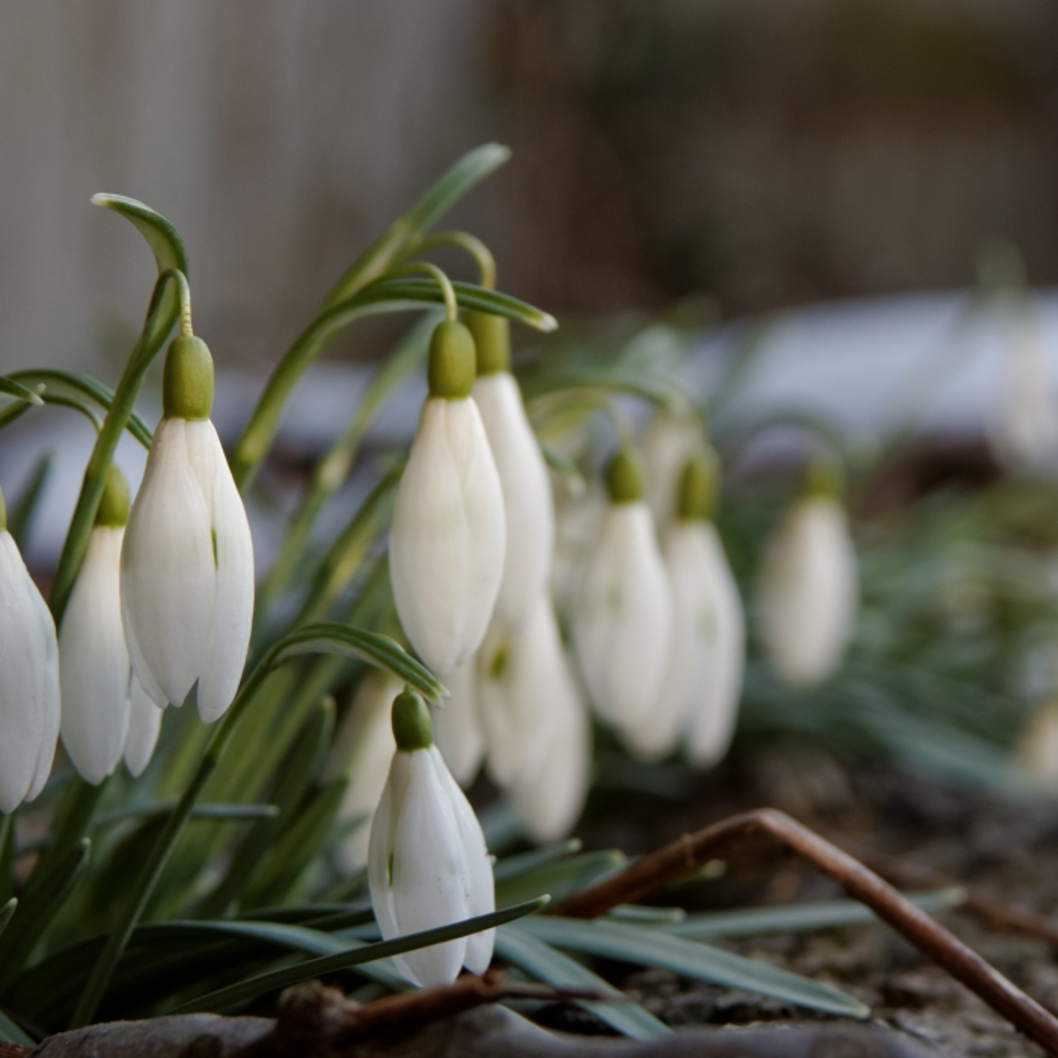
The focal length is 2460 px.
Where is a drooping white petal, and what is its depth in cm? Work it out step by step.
Position in the image: (228, 580)
Edges: (216, 428), (225, 713)
Apparent size = sqrt((225 - 216)^2 + (713 - 428)^2) = 285 px
True size: about 2.2 cm
Depth = focal length * true size / apparent size = 2460 * 2.2 / 285 = 19.0 cm
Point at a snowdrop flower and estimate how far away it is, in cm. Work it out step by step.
Position in the image: (186, 549)
Edges: (186, 332), (204, 721)
Apparent size = sqrt((204 - 186)^2 + (721 - 332)^2) = 389 px
True size: about 2.9 cm
Depth = focal length * true size / apparent size = 2460 * 2.9 / 389 = 18.3 cm
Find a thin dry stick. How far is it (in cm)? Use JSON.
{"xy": [885, 909], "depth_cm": 19.4}
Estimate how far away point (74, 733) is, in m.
0.189
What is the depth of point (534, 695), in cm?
22.6
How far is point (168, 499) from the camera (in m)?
0.183
